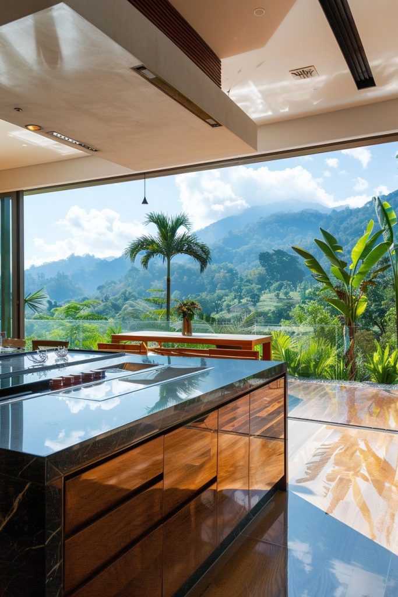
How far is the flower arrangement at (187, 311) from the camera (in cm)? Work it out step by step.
Edge pixels: (174, 309), (201, 309)
Real size: about 33.3 cm
Apparent size = 201 - 174 = 27 px
Focal length: about 480 px
Depth = focal length * real size / apparent size = 480 * 33.3 / 27 = 592.0 cm
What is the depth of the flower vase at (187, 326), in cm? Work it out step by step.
Edge pixels: (187, 317), (187, 335)
Real size: about 23.1 cm
Apparent size = 335 - 317 = 18 px
Depth = focal length * real size / apparent size = 480 * 23.1 / 18 = 616.0 cm
